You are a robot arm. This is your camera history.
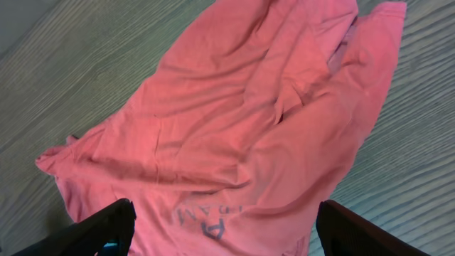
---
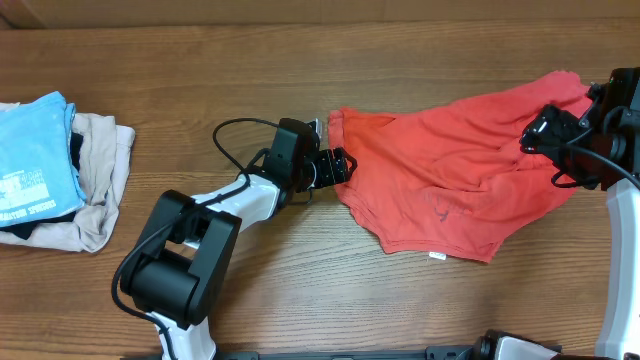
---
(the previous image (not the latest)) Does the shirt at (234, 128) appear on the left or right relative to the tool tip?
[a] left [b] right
[b] right

